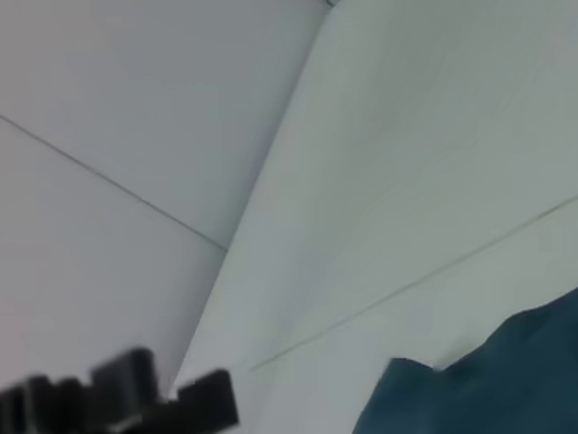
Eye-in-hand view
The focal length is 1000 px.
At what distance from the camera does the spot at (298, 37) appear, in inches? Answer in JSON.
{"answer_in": 49.0}
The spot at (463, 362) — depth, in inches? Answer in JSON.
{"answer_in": 20.8}
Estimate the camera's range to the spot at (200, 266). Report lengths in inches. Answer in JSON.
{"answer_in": 43.0}
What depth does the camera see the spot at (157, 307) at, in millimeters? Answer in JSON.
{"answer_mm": 1054}
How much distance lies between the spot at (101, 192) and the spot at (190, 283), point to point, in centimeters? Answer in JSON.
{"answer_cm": 13.3}
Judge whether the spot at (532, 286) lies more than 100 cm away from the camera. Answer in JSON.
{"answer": false}
